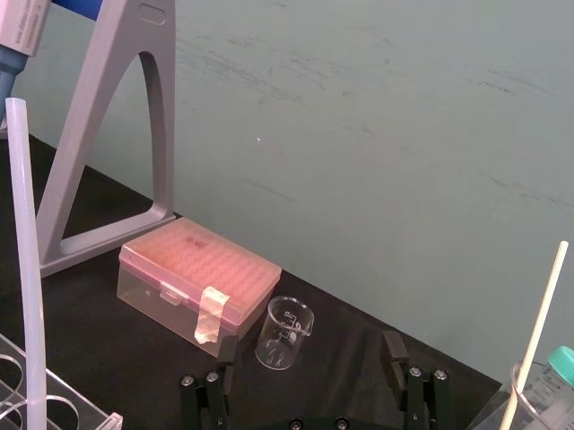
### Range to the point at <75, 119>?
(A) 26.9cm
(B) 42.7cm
(A) 26.9cm

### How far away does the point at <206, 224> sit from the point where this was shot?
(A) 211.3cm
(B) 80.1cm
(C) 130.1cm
(B) 80.1cm

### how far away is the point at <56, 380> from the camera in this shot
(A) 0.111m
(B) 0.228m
(B) 0.228m

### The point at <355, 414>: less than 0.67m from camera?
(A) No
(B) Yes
(B) Yes

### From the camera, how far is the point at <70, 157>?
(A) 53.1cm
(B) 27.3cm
(B) 27.3cm

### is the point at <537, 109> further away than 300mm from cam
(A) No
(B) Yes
(B) Yes

